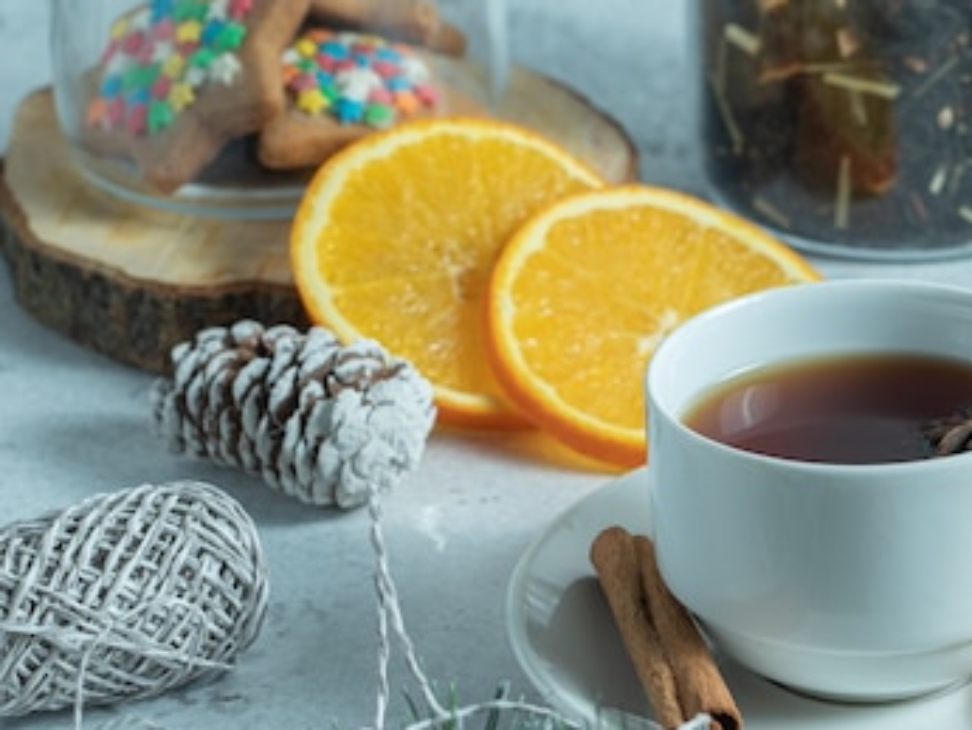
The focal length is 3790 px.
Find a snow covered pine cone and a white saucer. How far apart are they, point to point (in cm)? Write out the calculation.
Snow covered pine cone: at (297, 410), depth ≈ 88.8 cm
White saucer: at (784, 720), depth ≈ 78.8 cm
Difference across the image ≈ 13.5 cm
Depth difference = 88.8 - 78.8 = 10.0 cm
Straight-line distance = √(difference across the image² + depth difference²) = √(13.5² + 10.0²) = 16.8 cm
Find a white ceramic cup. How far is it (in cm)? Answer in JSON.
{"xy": [883, 522], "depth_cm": 75.8}
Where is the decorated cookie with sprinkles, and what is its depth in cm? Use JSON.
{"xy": [192, 66], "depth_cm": 97.9}
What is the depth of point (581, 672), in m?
0.795
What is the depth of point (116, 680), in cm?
80.0
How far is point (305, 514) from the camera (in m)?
0.899
